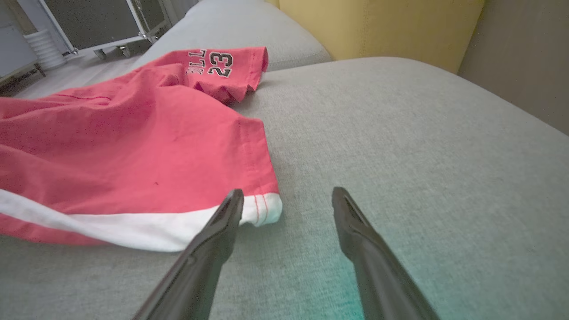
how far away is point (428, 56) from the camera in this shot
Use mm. 506
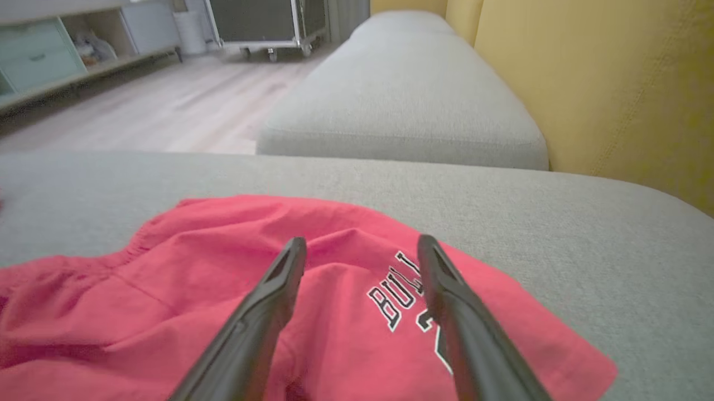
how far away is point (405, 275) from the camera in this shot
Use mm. 150
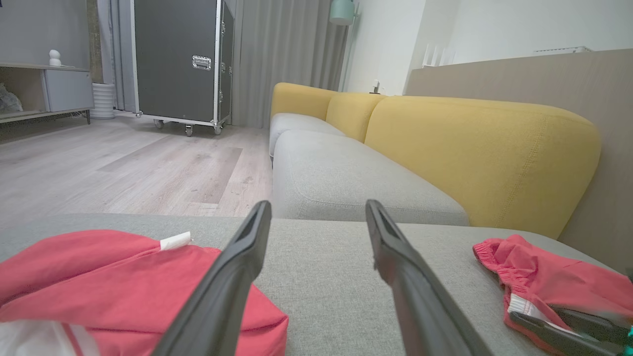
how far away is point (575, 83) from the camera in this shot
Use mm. 780
